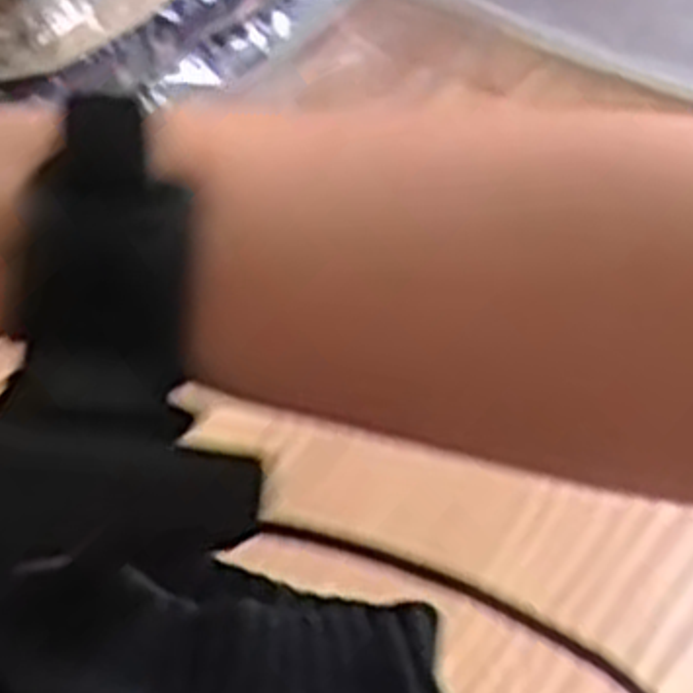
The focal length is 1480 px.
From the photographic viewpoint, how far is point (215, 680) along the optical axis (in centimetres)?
43.0

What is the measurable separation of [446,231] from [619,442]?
6.2 cm

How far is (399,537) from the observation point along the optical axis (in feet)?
1.616

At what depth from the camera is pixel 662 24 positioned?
76.1cm

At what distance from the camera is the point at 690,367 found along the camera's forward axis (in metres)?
0.319

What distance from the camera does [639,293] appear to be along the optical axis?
1.034 feet

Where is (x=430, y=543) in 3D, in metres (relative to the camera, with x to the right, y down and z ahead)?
(0.026, 0.062, 0.489)

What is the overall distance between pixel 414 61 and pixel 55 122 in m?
0.463

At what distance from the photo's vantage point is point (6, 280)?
0.992 feet

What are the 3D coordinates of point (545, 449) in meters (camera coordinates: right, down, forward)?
(0.045, 0.023, 0.343)

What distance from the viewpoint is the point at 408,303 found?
0.331 meters

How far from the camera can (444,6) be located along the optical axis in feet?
2.488

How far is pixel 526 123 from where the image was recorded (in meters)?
0.313

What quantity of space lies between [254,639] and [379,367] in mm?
131

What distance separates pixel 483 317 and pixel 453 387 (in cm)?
1.9

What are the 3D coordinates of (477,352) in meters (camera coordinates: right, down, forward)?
(0.029, 0.001, 0.334)
